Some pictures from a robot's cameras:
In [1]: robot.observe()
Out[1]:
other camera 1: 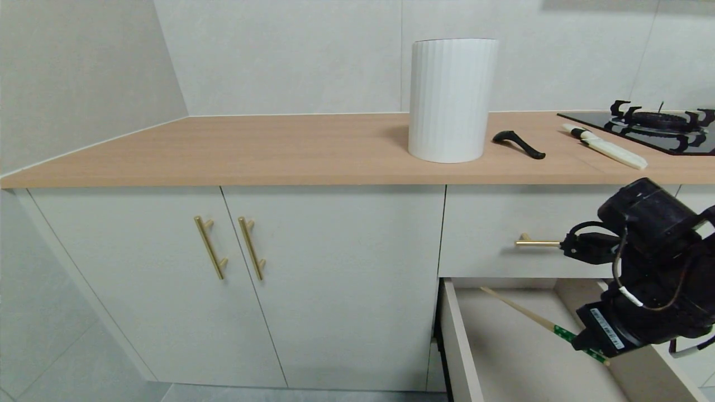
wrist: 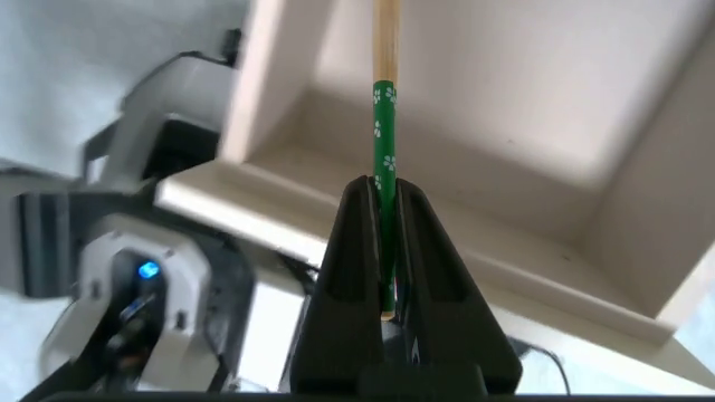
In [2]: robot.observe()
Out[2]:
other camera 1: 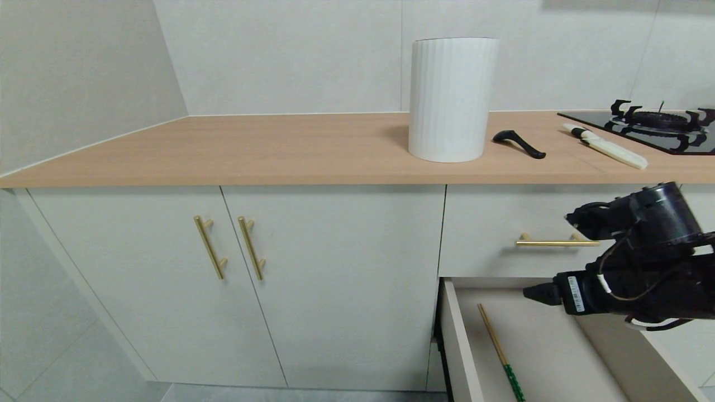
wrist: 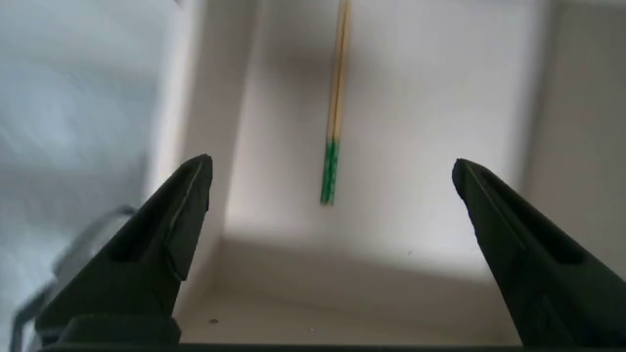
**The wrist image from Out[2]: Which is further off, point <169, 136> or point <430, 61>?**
point <430, 61>

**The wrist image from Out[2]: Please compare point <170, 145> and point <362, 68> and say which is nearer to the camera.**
point <170, 145>

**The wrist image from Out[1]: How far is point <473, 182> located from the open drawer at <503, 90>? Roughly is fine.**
95 millimeters

